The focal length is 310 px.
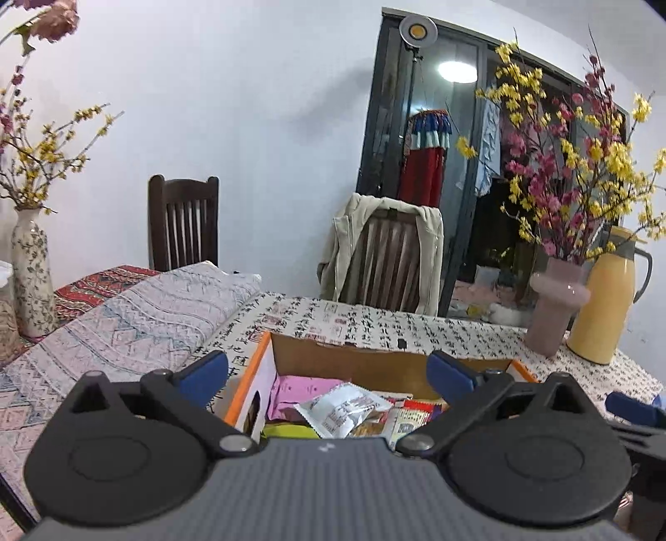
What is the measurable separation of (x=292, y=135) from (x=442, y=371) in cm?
183.7

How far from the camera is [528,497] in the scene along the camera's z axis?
3.6 cm

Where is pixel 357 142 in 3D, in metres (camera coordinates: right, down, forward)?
(0.182, -0.843, 1.835)

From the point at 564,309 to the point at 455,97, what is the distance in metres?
1.956

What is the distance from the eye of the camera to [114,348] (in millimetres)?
333

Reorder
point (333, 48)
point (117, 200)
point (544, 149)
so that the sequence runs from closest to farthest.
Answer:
point (544, 149) < point (117, 200) < point (333, 48)

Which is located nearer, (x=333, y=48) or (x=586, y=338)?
(x=586, y=338)

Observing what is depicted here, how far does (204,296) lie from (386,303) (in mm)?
1046

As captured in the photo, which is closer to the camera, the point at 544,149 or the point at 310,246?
the point at 544,149

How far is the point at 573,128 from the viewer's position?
5.720 ft

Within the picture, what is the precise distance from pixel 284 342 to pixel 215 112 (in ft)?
3.415

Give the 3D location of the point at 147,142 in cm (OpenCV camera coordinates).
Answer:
(-49.1, -36.3, 68.3)

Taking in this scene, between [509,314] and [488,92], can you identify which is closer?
[488,92]

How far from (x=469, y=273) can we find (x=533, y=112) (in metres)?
3.116

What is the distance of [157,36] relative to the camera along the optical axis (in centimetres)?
54.8

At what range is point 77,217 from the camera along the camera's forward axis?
49.2 cm

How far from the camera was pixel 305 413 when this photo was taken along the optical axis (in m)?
0.274

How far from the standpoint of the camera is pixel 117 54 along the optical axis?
44.6 centimetres

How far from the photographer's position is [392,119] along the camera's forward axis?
183.0 centimetres

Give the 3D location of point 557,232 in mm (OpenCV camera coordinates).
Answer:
(455, -87, 490)

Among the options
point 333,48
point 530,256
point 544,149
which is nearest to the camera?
point 544,149

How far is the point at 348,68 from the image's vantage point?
1668 millimetres

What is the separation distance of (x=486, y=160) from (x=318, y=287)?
1.743 m
